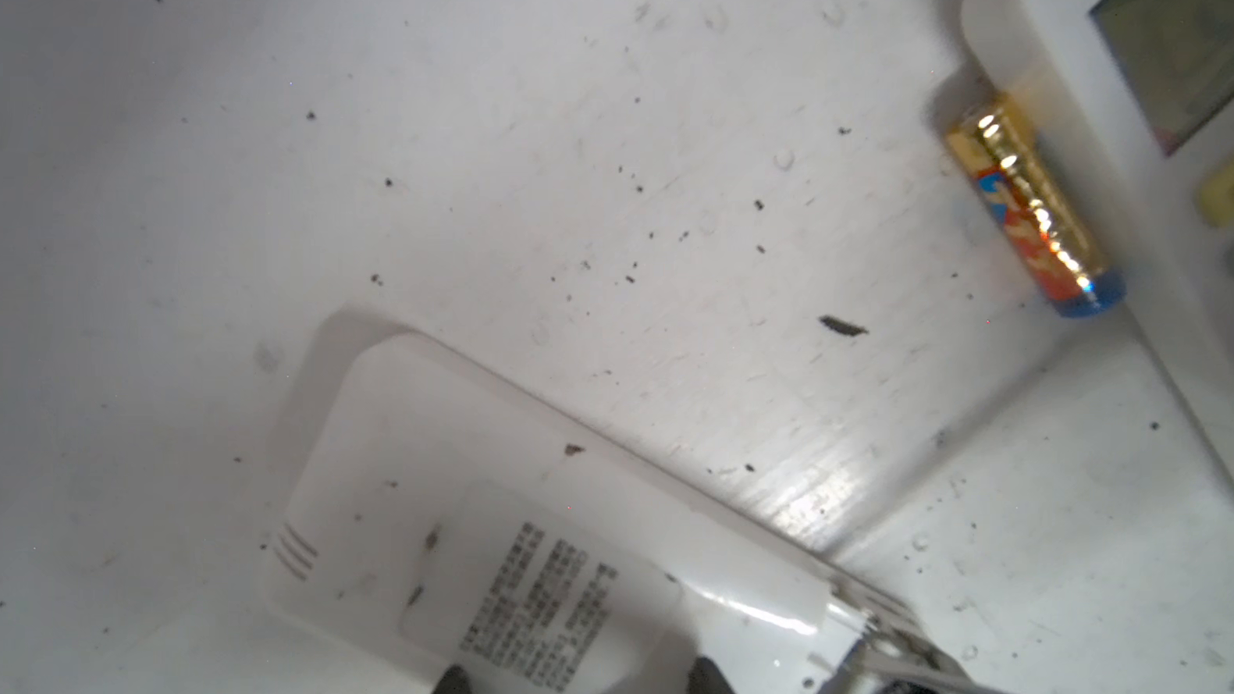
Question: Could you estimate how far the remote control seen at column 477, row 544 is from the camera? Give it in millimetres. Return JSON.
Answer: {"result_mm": 90}

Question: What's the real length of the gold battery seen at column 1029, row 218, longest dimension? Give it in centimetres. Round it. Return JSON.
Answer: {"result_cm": 4}

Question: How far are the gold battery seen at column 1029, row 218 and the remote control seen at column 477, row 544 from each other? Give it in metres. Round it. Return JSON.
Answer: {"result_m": 0.11}

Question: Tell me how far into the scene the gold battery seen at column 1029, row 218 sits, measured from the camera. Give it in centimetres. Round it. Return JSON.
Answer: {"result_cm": 9}

